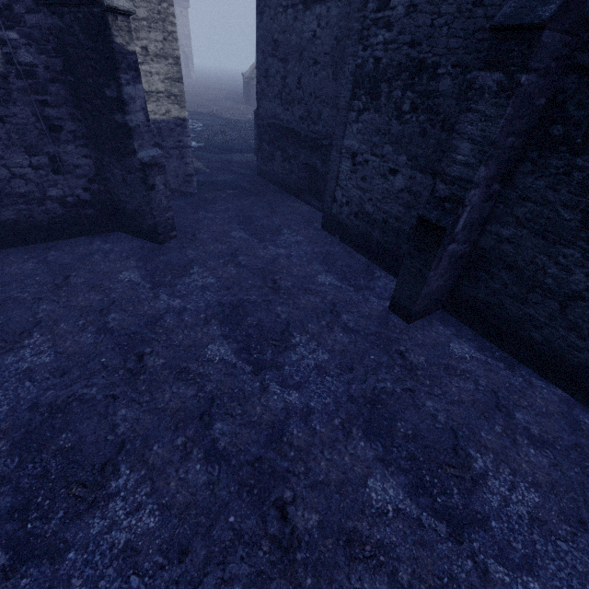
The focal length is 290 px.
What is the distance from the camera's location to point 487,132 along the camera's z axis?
4.19 meters

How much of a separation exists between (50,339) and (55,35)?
6132 mm

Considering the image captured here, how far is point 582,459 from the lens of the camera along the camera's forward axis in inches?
166

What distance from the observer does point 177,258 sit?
7.70m

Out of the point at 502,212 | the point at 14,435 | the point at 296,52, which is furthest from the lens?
the point at 296,52

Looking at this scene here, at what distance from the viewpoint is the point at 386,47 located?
6.17 metres

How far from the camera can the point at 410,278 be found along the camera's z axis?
5.86m

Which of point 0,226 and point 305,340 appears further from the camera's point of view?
point 0,226

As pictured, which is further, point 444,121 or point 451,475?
point 444,121

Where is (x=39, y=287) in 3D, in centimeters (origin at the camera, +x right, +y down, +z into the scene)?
(-551, -15, 636)

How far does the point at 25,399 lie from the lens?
14.2 ft

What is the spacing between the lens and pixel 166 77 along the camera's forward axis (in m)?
9.17

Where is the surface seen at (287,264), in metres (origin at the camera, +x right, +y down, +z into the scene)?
(-0.18, -0.80, 7.84)

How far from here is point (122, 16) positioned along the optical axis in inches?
221

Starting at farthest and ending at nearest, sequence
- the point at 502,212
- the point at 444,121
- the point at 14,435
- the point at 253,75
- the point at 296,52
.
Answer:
the point at 253,75 > the point at 296,52 > the point at 444,121 > the point at 502,212 > the point at 14,435

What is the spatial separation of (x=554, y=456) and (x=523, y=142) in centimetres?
474

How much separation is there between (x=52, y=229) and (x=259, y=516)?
8528mm

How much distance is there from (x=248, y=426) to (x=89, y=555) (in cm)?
205

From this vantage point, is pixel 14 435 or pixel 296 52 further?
pixel 296 52

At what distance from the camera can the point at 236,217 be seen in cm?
999

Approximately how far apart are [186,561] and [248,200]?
34.5 ft

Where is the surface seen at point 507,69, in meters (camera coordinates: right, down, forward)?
(2.77, -2.93, 3.83)

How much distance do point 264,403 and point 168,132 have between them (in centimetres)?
980
